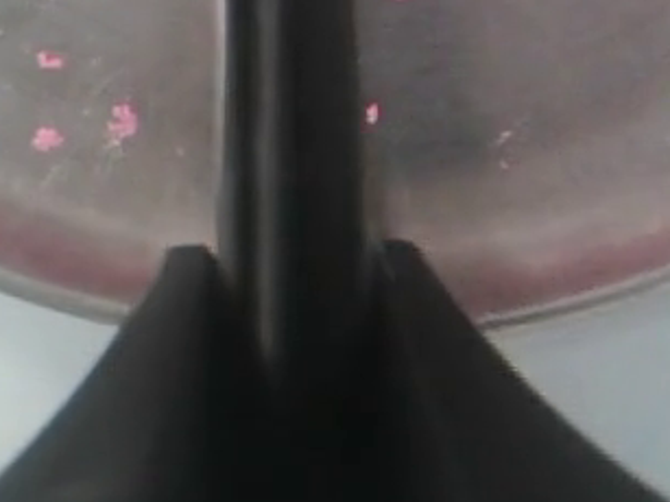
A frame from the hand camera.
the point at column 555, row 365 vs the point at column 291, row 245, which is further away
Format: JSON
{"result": "point at column 555, row 365"}
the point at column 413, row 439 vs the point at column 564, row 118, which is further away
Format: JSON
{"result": "point at column 564, row 118"}
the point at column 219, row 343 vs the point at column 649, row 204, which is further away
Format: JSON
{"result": "point at column 649, row 204"}
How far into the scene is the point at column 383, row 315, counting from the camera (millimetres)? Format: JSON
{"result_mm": 102}
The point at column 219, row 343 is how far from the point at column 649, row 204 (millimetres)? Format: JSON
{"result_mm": 83}
